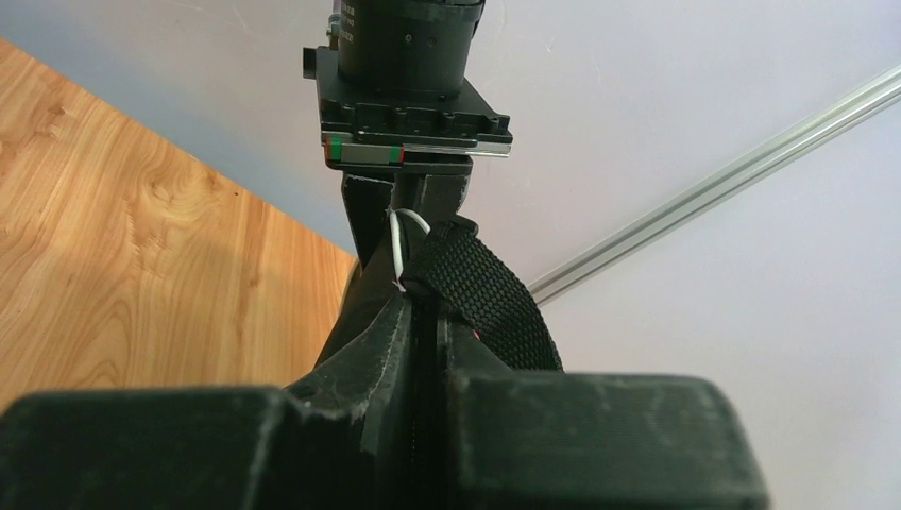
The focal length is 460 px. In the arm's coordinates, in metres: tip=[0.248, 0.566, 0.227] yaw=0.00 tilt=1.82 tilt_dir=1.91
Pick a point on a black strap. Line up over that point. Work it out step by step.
Black strap: at (455, 270)
Where the gripper would land: below the picture
Gap right in the picture ≈ -0.014 m
Gap up in the picture ≈ -0.020 m, ignoring height (the point only appears above the landing spot because of the viewpoint)
Picture right, in the arm's axes = (cos(yaw), sin(yaw)) = (cos(0.00), sin(0.00)) = (1.000, 0.000)
Picture up, in the arm's axes = (-sin(yaw), cos(yaw)) = (0.000, 1.000)
Move = gap right * picture right + gap up * picture up = -0.014 * (1.000, 0.000) + (-0.020) * (0.000, 1.000) = (-0.014, -0.020) m
Target = tip + move = (0.248, 0.566) + (-0.014, -0.020) = (0.234, 0.546) m
Length of the move = sqrt((-0.014)^2 + (-0.020)^2) = 0.024 m
Lined up to begin with (within 0.02 m)? 0.024 >= 0.02, so no
